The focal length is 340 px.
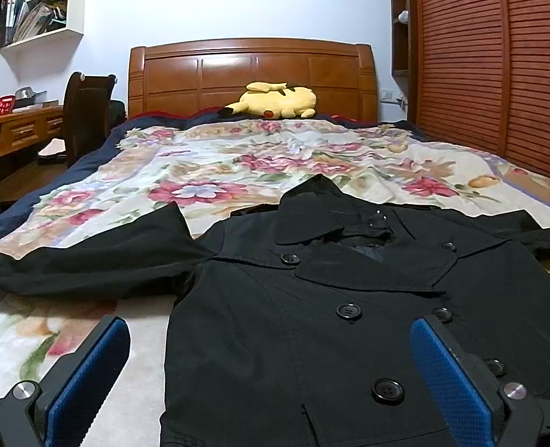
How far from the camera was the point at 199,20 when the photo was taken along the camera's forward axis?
5.257ft

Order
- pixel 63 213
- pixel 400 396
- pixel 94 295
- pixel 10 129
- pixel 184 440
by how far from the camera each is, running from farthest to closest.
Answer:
pixel 10 129
pixel 63 213
pixel 94 295
pixel 400 396
pixel 184 440

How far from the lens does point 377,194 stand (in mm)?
653

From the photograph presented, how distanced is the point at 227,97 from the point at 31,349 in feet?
5.39

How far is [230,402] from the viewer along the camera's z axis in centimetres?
20.0

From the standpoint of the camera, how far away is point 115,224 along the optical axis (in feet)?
1.66

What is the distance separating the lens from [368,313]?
294mm

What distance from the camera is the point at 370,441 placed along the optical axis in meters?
0.17

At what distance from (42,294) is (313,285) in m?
0.28

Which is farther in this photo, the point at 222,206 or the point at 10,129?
the point at 10,129

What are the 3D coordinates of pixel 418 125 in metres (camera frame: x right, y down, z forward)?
(0.726, -0.497, 1.549)

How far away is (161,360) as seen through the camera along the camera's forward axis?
0.24 meters

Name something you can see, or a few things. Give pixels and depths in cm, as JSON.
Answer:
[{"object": "black coat", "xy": [331, 350], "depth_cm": 25.0}, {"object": "floral bedspread", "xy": [222, 164], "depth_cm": 91.5}]

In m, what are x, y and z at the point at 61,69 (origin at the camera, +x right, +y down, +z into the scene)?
(-1.271, -0.932, 1.572)

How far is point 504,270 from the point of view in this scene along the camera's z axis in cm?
34.6

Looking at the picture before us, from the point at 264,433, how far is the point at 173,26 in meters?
1.96

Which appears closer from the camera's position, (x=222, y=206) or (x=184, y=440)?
(x=184, y=440)

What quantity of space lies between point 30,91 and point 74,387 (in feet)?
7.24
